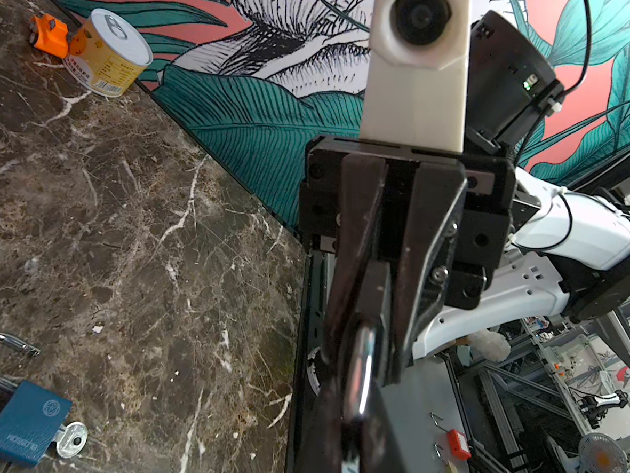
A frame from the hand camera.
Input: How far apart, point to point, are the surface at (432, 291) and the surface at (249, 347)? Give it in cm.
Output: I'd say 33.2 cm.
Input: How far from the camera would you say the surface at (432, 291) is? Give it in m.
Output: It's about 0.160 m away.
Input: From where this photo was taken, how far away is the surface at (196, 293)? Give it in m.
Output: Depth: 0.427 m.
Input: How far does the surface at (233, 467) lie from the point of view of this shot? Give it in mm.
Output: Approximately 366 mm.
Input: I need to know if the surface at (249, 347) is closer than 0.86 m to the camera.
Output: yes
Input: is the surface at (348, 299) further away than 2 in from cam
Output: yes
